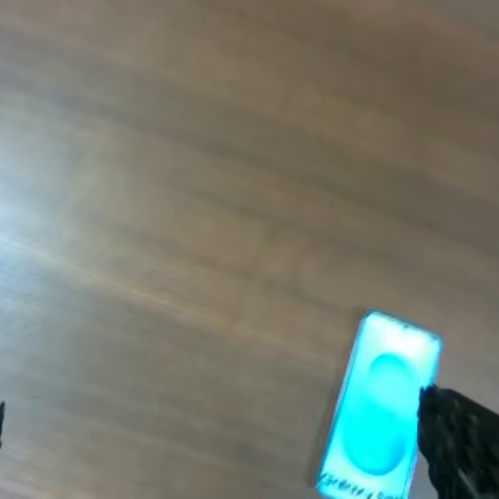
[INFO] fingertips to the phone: 30 cm
